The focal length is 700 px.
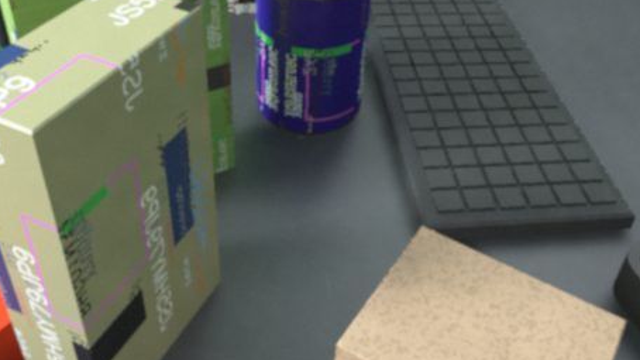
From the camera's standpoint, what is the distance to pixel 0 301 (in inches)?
13.14

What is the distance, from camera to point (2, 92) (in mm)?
226

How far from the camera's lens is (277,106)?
46.8 centimetres

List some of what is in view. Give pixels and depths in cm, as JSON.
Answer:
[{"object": "keyboard", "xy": [471, 98], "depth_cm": 49.1}]

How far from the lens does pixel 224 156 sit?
0.442 meters

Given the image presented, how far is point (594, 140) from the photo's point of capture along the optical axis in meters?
0.488

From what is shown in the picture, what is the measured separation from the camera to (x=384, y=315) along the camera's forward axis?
0.278 metres

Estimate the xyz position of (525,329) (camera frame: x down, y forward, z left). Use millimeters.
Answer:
(57, 276, -80)

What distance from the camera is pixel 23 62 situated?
238 mm

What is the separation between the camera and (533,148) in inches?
17.79
